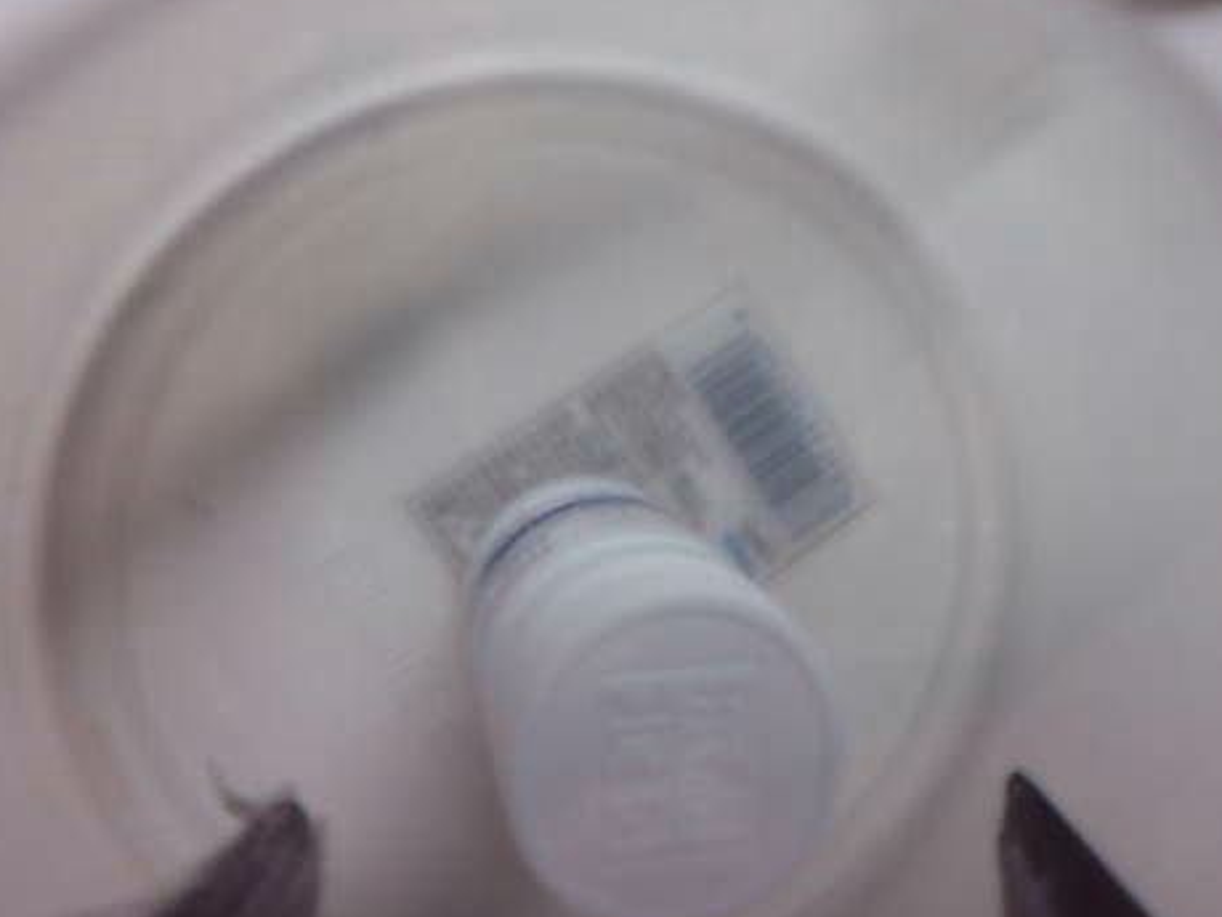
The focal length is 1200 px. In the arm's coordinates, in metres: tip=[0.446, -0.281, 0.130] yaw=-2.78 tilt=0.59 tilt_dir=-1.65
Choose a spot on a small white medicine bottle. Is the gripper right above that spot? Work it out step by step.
Small white medicine bottle: pixel (657, 734)
Going straight down, the gripper lands at: (625, 781)
Error right in the picture ≈ 0.003 m
Error up in the picture ≈ 0.003 m
Picture right, in the arm's axes = (cos(yaw), sin(yaw)) = (cos(-2.78), sin(-2.78)) = (-0.935, -0.354)
Picture up, in the arm's axes = (-sin(yaw), cos(yaw)) = (0.354, -0.935)
Move = error right × picture right + error up × picture up = 0.003 × (-0.935, -0.354) + 0.003 × (0.354, -0.935) = (-0.002, -0.004) m
Goal = tip + move = (0.446, -0.281) + (-0.002, -0.004) = (0.444, -0.285) m
Length of the move = √((-0.002)² + (-0.004)²) = 0.004 m
Lined up (within 0.02 m)? 0.004 < 0.02, so yes
